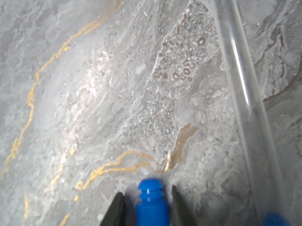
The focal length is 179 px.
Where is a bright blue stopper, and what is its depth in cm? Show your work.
Location: (152, 211)
Endpoints: (136, 205), (167, 204)
Apparent size = √((167 - 136)² + (205 - 204)²) = 31 px
Real size ≈ 1.6 cm
Depth = focal length × real size / apparent size = 179 × 1.6 / 31 = 9.2 cm
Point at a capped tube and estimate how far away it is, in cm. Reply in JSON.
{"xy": [243, 85], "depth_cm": 10.5}
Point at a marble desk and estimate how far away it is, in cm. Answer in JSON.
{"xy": [41, 85], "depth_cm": 10.8}
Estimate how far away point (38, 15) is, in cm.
11.5
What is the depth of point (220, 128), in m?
0.102
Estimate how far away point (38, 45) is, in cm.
11.2
